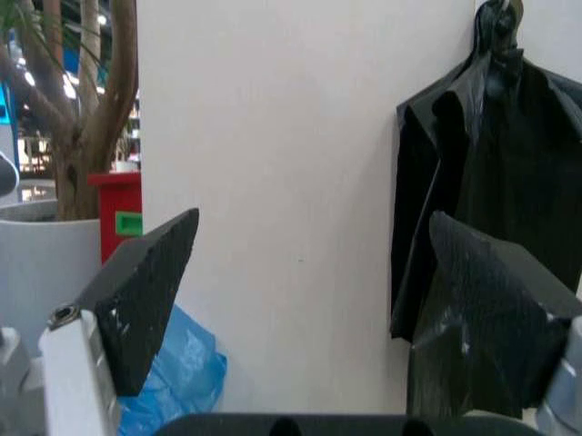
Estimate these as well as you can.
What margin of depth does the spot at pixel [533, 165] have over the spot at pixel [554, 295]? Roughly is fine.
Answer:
approximately 361 millimeters
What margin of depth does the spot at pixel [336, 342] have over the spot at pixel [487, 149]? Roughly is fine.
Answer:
approximately 88 millimeters
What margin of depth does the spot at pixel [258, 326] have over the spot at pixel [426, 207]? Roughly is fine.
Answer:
approximately 103 millimeters
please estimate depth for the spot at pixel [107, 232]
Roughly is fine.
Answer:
approximately 662 millimeters
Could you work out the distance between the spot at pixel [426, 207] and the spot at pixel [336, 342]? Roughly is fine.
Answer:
approximately 234 millimeters
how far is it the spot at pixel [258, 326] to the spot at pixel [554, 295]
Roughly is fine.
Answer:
approximately 488 millimeters
